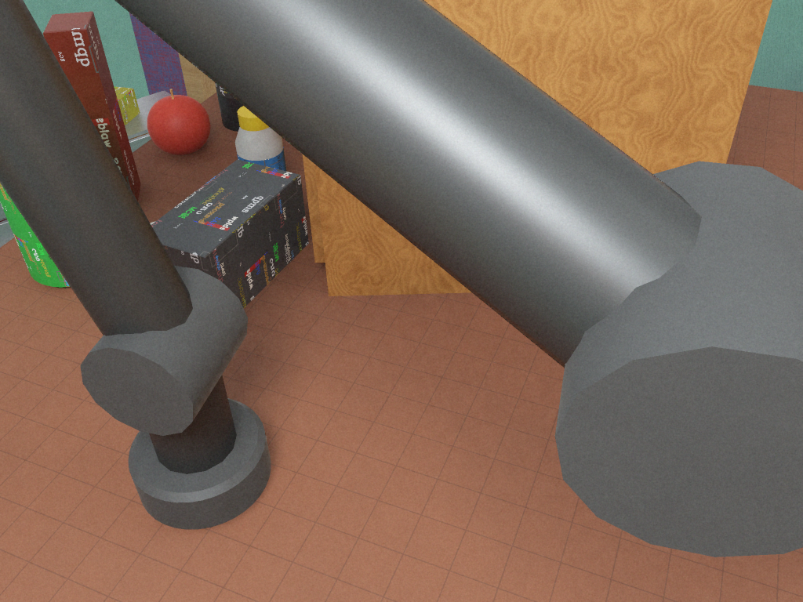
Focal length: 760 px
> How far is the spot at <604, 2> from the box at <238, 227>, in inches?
It's about 12.0 inches.
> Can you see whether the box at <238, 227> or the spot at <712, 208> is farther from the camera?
I think the box at <238, 227>.
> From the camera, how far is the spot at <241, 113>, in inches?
Roughly 26.9 inches.
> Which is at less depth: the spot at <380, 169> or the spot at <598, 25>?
The spot at <380, 169> is closest.
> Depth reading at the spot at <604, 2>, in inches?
19.0 inches.
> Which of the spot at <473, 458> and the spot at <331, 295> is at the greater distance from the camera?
the spot at <331, 295>
